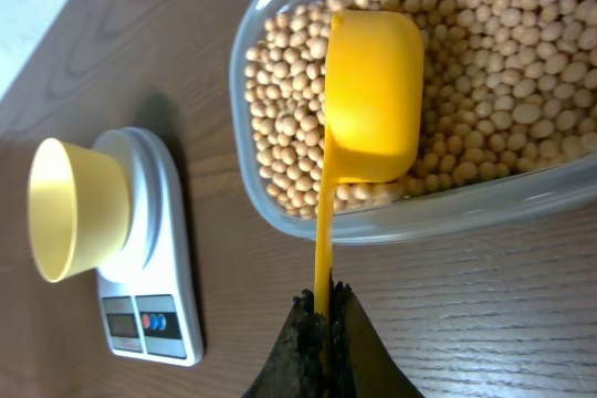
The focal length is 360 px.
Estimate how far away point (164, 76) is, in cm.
34.9
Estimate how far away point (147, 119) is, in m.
0.367
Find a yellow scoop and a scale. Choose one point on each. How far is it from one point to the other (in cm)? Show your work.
Yellow scoop: pixel (376, 50), depth ~ 11.9 cm
Scale: pixel (145, 286), depth ~ 32.0 cm
Difference in the image plane ~ 21.6 cm
Depth difference = 32.0 - 11.9 = 20.1 cm
Total distance = sqrt(difference in the image plane**2 + depth difference**2) = sqrt(21.6**2 + 20.1**2) = 29.5 cm
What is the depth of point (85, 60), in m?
0.467
